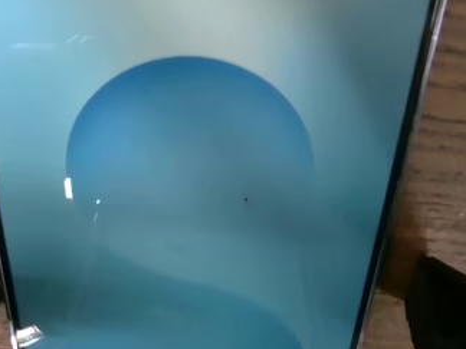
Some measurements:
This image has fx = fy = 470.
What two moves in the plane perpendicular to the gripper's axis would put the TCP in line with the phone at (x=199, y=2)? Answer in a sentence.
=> It needs 0.0 in right and 2.2 in up.
